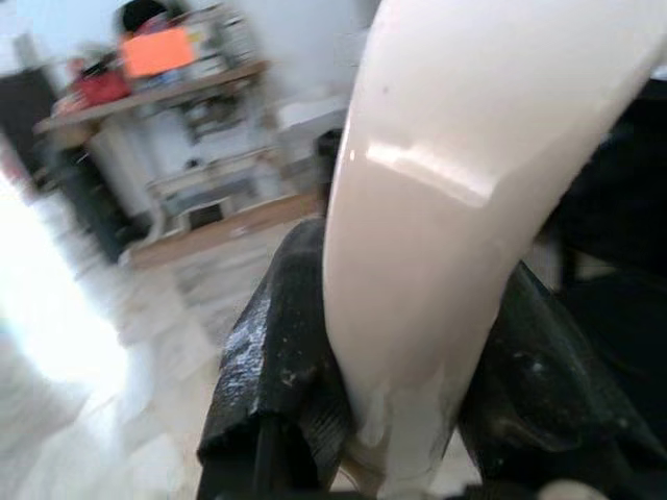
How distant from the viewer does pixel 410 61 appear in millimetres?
73

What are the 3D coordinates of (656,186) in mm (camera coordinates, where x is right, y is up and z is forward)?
(680, 125, 888)

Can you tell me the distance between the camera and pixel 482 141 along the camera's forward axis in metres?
0.071

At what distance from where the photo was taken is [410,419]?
0.219 feet

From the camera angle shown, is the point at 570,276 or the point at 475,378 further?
the point at 570,276

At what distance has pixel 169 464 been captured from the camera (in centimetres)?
101.9

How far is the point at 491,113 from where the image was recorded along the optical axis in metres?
0.069

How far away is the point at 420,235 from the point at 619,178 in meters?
0.945

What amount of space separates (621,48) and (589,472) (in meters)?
0.072

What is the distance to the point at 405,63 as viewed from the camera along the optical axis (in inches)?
2.89

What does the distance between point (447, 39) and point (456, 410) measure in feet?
0.199

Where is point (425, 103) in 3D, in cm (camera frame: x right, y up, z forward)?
(1.6, 2.4, 7.3)

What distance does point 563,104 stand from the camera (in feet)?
0.222

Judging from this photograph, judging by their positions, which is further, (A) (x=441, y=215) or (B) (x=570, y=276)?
(B) (x=570, y=276)

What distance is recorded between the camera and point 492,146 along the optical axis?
0.232 ft

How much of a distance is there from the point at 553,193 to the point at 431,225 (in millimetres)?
24

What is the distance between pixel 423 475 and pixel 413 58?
0.075 meters

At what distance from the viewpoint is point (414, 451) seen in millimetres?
71

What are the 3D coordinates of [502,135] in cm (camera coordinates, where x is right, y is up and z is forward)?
(2.8, 1.8, 7.0)
